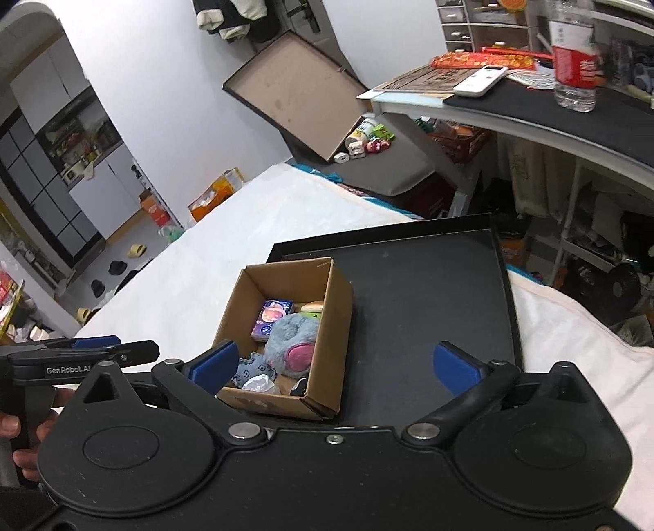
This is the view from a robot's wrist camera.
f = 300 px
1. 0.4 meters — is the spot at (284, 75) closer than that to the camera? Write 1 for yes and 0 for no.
0
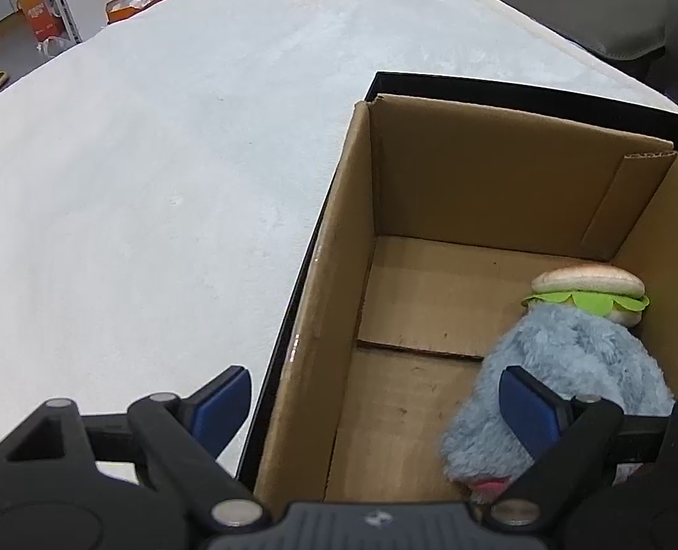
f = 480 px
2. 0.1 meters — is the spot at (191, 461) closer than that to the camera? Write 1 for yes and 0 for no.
1
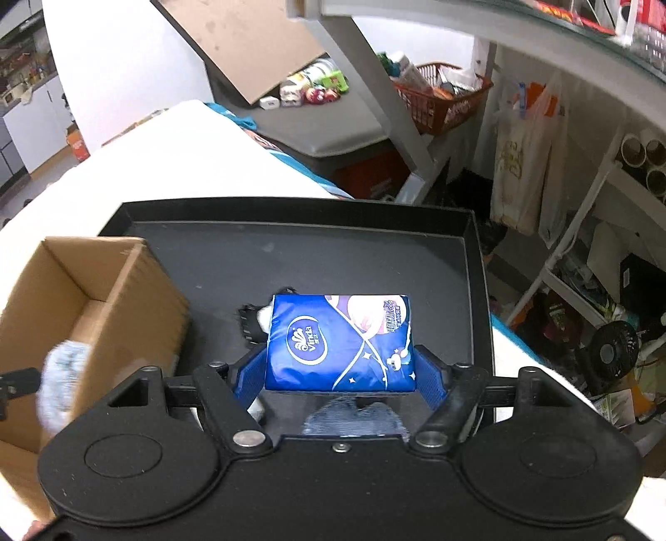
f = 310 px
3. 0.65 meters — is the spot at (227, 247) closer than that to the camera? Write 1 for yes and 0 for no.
1
